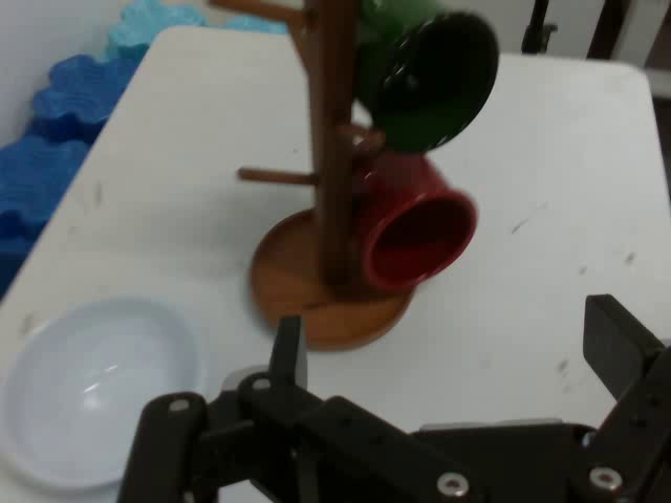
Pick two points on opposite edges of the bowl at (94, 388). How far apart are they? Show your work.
Physical size ≈ 15.6 cm
Edges: (24, 477), (158, 303)
Apparent size = √((158 - 24)² + (477 - 303)²) = 220 px
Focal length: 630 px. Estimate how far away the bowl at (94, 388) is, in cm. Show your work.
Distance = focal length × physical size / apparent size = 630 × 15.6 / 220 = 44.7 cm
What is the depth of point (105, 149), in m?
0.681
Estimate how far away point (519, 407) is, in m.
0.500
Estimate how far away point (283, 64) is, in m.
0.763
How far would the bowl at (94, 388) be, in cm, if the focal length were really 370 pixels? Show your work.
Distance = focal length × physical size / apparent size = 370 × 15.6 / 220 = 26.2 cm
